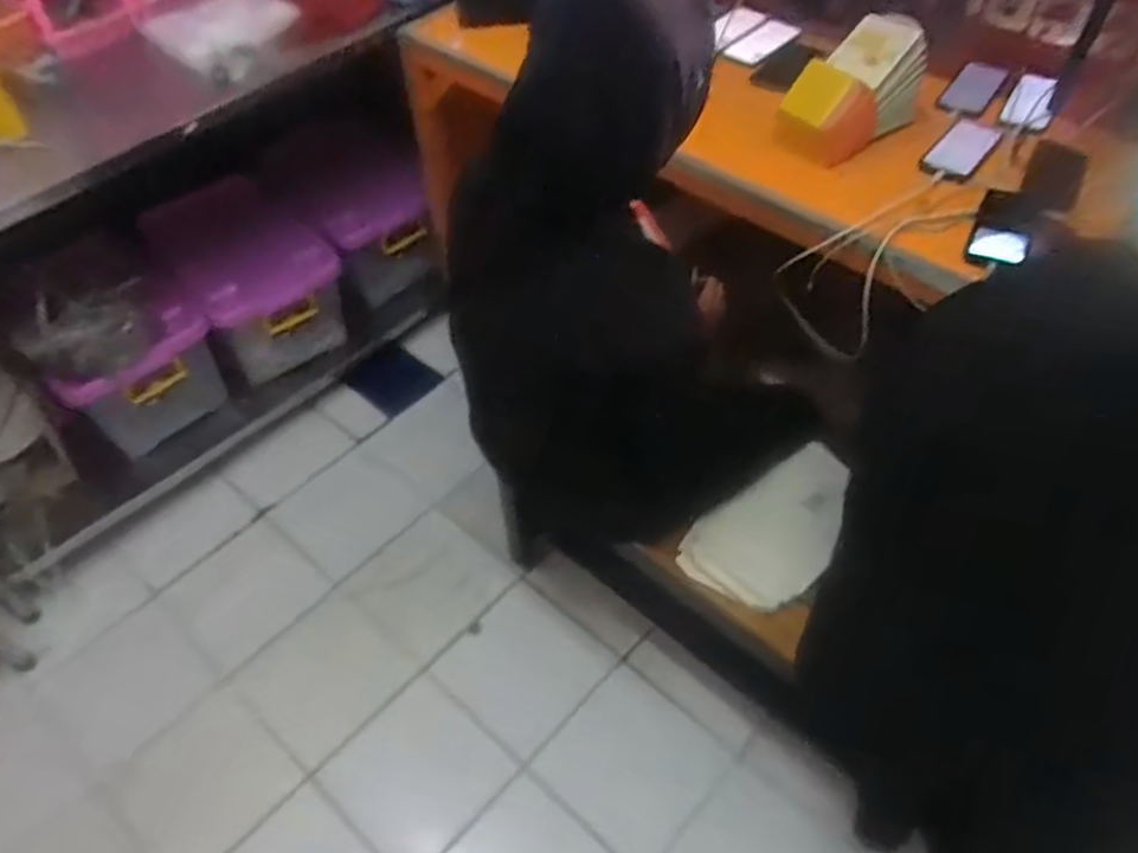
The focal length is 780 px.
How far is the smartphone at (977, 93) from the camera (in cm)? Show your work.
Opposite edges: (991, 65), (953, 114)
Real size across the line of sight ≈ 11.5 cm
Size in pixels = √((991 - 953)² + (114 - 65)²) = 62 px
Distance = focal length · real size / size in pixels = 780 · 11.5 / 62 = 144.7 cm
